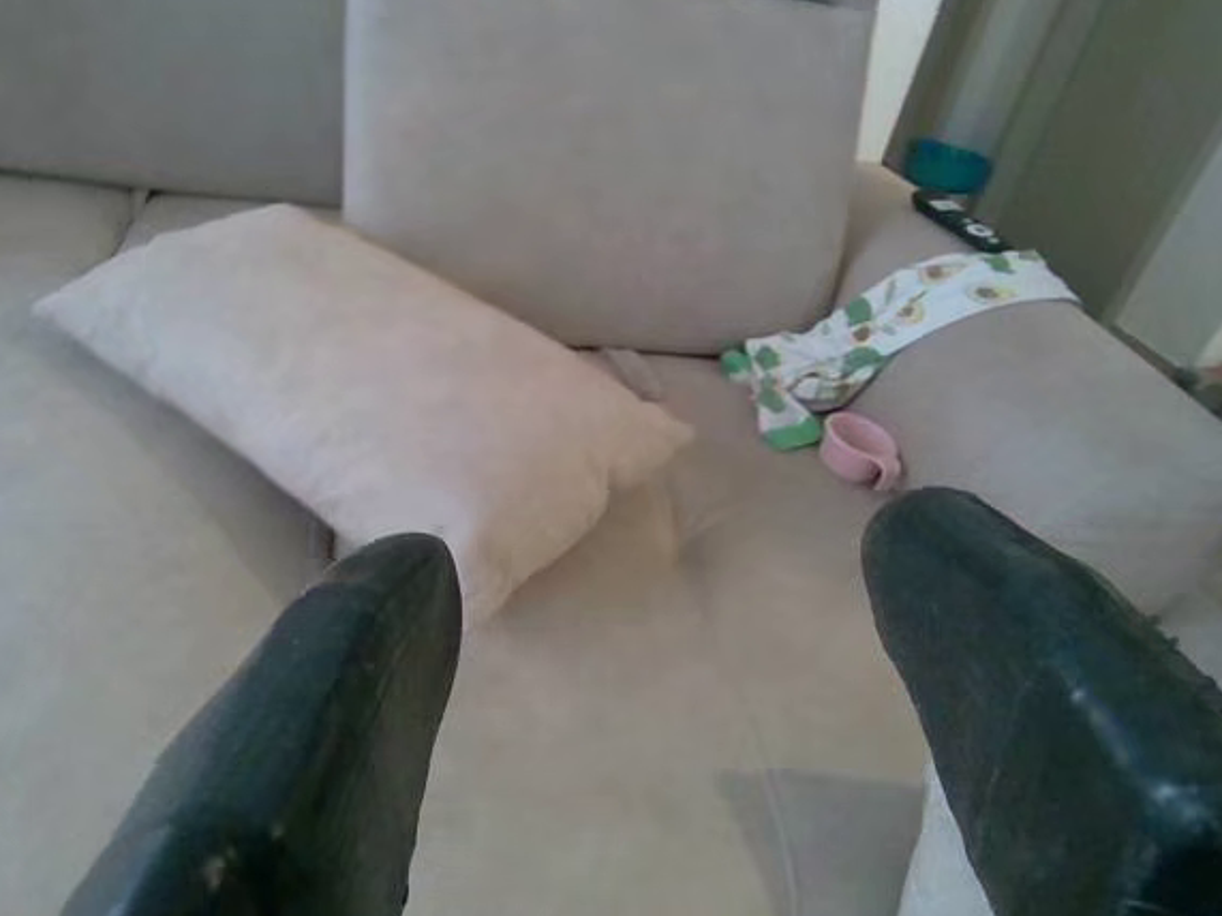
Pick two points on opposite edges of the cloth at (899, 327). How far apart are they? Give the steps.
Actual size ≈ 37.5 cm
Edge pixels: (755, 406), (1033, 255)
Size in the image = √((1033 − 755)² + (406 − 255)²) = 316 px
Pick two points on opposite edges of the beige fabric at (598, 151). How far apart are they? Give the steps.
Actual size ≈ 57.6 cm
Edge pixels: (348, 118), (849, 184)
Size in the image = √((849 − 348)² + (184 − 118)²) = 505 px
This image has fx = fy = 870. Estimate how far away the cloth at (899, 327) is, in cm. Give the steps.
Depth = focal length × actual size / size in the image = 870 × 37.5 / 316 = 103.2 cm
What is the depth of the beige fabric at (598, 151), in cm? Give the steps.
Depth = focal length × actual size / size in the image = 870 × 57.6 / 505 = 99.2 cm
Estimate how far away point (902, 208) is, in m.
1.099
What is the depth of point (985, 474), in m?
0.820
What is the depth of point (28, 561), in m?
0.624
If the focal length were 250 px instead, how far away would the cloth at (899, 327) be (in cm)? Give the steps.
Depth = focal length × actual size / size in the image = 250 × 37.5 / 316 = 29.7 cm
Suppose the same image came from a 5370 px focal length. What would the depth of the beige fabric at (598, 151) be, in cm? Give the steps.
Depth = focal length × actual size / size in the image = 5370 × 57.6 / 505 = 612.5 cm
